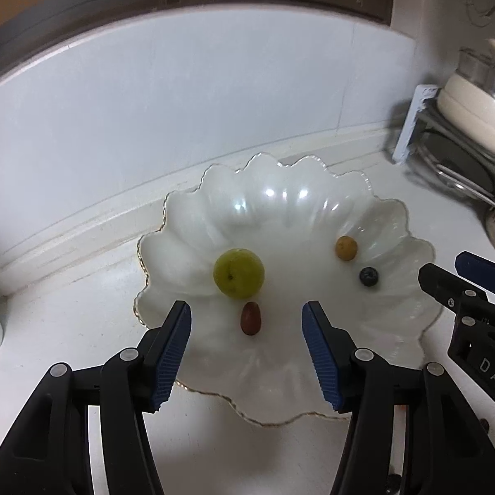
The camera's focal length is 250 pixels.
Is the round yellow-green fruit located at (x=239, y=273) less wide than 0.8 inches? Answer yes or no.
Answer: no
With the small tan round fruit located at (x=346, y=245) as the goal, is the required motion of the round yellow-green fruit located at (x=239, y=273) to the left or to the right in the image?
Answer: right
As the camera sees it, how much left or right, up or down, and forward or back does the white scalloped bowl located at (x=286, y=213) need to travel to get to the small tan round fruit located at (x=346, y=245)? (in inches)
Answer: right: 2.4 inches / down: 1.5 inches / back: 1.7 inches
